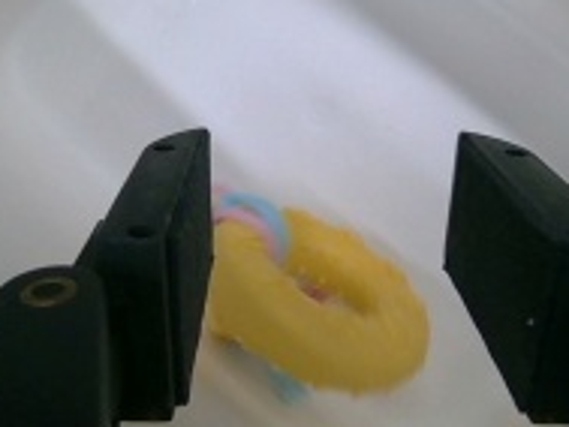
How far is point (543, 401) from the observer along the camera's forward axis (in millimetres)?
82

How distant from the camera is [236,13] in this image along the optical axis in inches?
9.95

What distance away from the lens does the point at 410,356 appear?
0.214 m

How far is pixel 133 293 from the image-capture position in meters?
0.077

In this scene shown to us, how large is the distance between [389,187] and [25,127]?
13.8 cm

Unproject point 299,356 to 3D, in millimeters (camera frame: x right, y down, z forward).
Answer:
(5, 43, 202)

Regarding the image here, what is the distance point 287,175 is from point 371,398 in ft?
0.274

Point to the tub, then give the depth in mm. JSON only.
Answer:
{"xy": [486, 28], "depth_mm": 241}

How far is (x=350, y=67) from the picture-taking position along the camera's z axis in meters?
0.247

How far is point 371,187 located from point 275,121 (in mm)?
44

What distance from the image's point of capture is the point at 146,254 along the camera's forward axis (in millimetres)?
76

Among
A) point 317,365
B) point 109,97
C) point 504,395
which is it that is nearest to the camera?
point 317,365

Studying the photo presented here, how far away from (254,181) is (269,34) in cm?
5.9

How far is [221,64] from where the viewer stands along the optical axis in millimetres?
250

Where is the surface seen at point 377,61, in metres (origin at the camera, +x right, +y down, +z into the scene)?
(0.036, -0.058, 0.246)

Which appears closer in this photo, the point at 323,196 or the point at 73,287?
the point at 73,287

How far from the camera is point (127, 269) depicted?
0.076 meters

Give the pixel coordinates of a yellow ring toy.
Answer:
[326, 314]

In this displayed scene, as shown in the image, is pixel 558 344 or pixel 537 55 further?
pixel 537 55
